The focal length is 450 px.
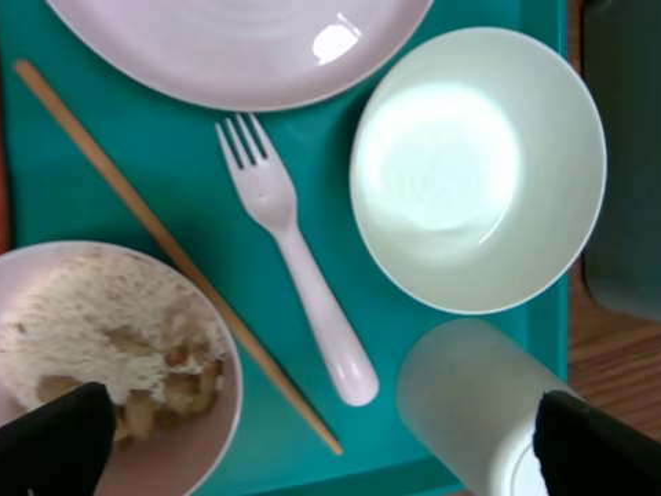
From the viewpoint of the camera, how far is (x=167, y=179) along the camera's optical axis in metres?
0.21

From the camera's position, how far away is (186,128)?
0.692 ft

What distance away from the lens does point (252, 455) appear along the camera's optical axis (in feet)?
0.79

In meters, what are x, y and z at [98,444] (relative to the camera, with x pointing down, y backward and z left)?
(0.040, -0.089, 0.047)

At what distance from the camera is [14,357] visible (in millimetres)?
194

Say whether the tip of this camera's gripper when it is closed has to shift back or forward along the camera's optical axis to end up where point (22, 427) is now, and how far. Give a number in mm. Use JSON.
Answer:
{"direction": "back", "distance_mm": 25}

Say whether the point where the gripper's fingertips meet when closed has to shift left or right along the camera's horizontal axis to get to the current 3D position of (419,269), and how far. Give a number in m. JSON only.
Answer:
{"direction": "right", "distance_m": 0.048}

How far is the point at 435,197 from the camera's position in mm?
237

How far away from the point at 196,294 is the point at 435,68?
0.493ft

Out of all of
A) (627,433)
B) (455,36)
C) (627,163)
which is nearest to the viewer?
(627,433)

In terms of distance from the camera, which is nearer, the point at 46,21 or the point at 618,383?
the point at 46,21

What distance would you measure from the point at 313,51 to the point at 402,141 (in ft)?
0.20

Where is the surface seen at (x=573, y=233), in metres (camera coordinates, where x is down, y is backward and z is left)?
(-0.007, -0.212, -0.115)

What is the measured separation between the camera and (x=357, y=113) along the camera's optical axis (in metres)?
0.22

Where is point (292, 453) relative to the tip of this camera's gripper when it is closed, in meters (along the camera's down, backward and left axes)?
(0.080, -0.150, 0.019)

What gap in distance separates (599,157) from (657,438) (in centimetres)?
21.7

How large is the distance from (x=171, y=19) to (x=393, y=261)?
151mm

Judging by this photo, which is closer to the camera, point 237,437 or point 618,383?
point 237,437

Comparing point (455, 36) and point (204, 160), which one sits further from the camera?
point (204, 160)

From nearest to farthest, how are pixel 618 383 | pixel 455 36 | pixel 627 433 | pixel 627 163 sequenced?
pixel 627 433 → pixel 455 36 → pixel 627 163 → pixel 618 383

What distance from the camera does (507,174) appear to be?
24.0cm

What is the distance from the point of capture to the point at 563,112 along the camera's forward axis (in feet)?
0.68

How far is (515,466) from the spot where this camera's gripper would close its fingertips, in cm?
11.6

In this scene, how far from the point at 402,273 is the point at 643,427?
8.53 inches

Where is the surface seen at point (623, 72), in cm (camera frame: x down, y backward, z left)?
(-9.0, -22.8, -15.0)

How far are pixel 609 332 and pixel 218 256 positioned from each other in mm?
242

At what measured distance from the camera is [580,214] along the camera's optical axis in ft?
0.69
